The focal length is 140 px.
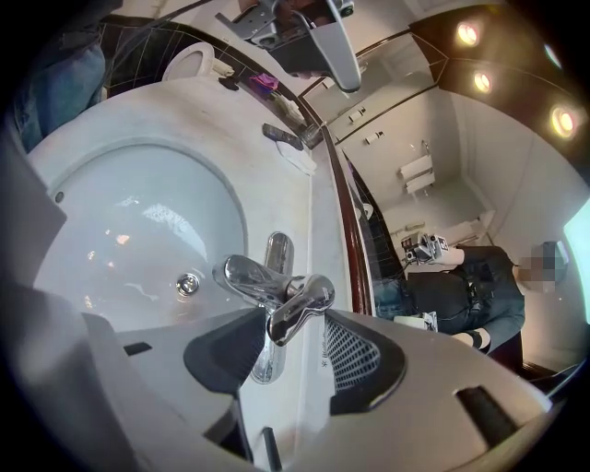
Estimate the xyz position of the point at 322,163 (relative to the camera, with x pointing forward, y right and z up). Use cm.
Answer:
(53.8, 10.8, 30.6)

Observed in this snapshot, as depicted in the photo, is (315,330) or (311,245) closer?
(315,330)

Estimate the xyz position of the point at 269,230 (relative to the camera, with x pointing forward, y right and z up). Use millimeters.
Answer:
(287, -56, 12)

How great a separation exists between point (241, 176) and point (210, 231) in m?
0.14

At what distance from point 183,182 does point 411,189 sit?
1943 millimetres

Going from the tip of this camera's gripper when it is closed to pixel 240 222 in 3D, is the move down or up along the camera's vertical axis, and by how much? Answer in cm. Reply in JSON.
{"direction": "up", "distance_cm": 8.1}

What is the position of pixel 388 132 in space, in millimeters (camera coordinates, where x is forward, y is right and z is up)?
(946, 834, 947)

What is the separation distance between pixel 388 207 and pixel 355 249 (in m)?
1.86

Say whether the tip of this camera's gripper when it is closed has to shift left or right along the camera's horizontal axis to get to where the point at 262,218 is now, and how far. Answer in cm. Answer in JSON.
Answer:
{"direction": "left", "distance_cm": 6.4}

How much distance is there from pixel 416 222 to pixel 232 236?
1.94 metres

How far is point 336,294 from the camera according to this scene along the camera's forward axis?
24.6 cm

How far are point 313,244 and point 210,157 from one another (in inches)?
12.35

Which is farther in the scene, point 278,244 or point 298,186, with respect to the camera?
point 298,186

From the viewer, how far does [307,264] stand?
1.083 feet

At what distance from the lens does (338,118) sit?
988 millimetres

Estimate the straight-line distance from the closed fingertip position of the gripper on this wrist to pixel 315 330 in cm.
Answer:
18.7

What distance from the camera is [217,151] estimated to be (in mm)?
253

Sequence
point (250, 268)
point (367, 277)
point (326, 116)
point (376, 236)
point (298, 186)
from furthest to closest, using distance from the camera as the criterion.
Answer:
point (376, 236)
point (326, 116)
point (298, 186)
point (367, 277)
point (250, 268)

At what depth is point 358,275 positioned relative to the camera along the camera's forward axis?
23.0cm

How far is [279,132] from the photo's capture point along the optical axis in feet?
1.49

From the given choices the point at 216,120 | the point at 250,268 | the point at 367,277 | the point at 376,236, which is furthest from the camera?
the point at 376,236

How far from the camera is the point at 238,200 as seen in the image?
26.0 centimetres

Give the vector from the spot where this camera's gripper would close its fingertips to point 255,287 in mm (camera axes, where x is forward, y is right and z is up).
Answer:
(19, -32, 5)

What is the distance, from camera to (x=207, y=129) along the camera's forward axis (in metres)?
0.25

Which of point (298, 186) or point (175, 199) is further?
point (298, 186)

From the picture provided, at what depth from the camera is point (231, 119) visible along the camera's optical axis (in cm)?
32.2

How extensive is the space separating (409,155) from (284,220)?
1.57m
